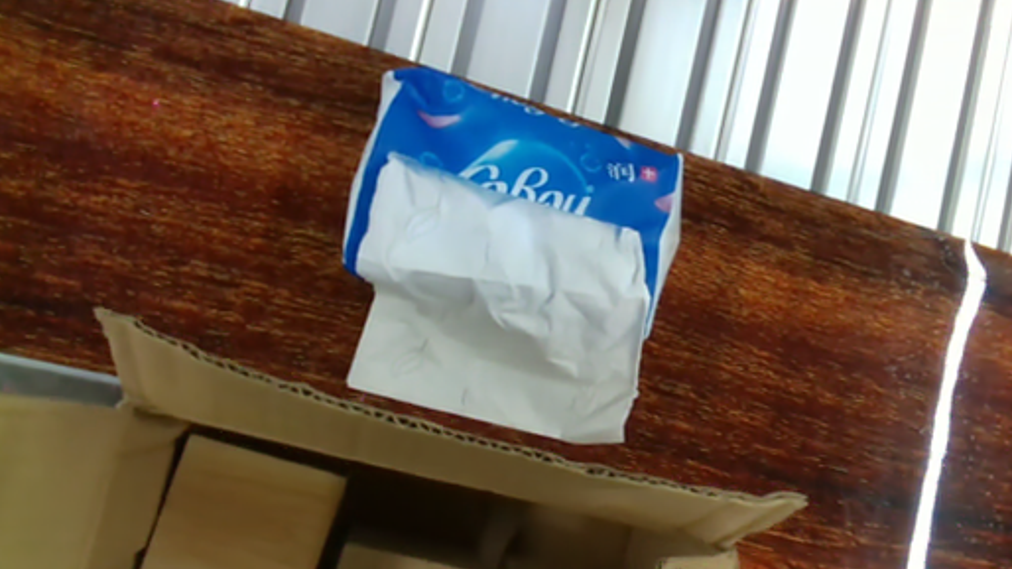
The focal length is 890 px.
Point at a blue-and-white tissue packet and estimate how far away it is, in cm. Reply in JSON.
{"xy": [512, 223], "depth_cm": 39.7}
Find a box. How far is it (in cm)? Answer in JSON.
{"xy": [79, 457], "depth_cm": 26.2}
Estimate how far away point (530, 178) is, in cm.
40.0
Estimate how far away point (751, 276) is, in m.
0.482
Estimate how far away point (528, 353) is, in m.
0.427
